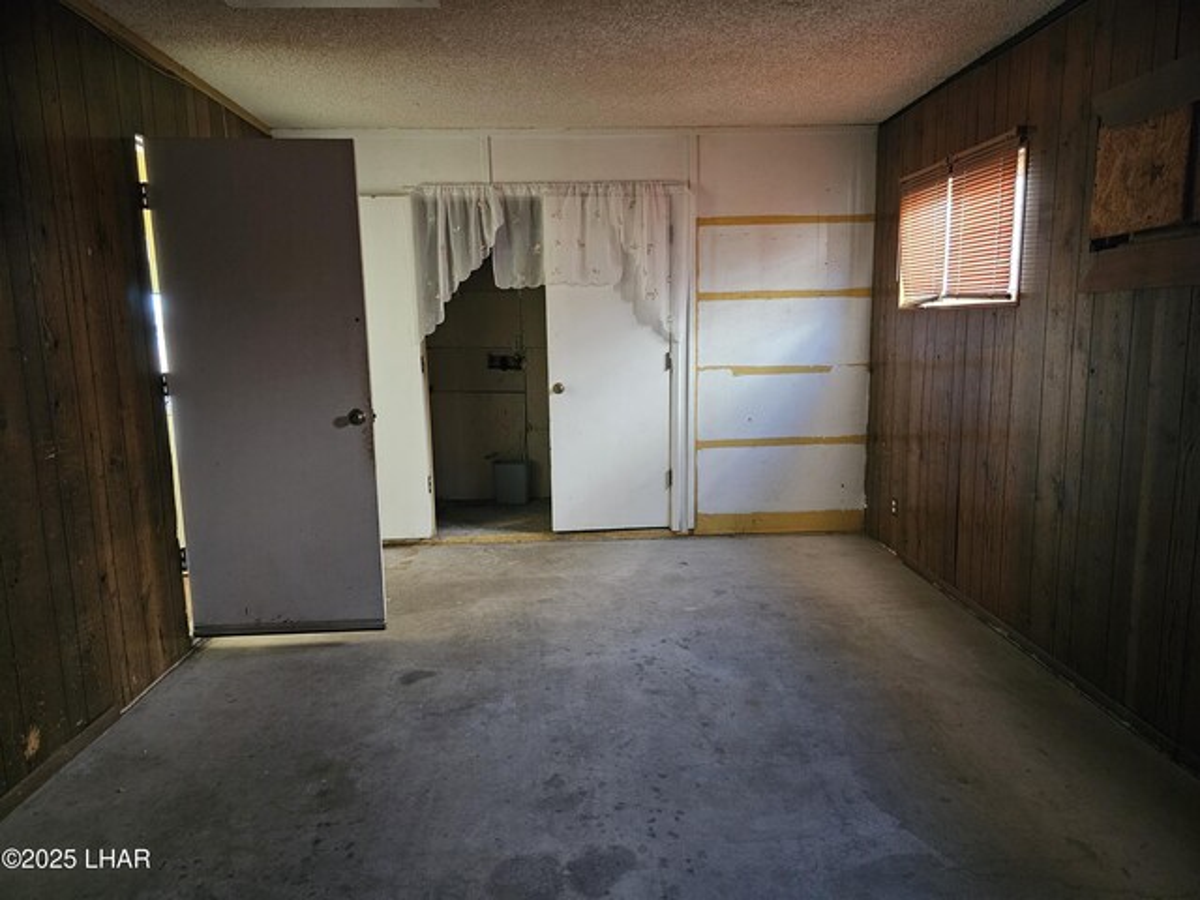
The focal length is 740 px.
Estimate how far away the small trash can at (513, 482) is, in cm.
577.7
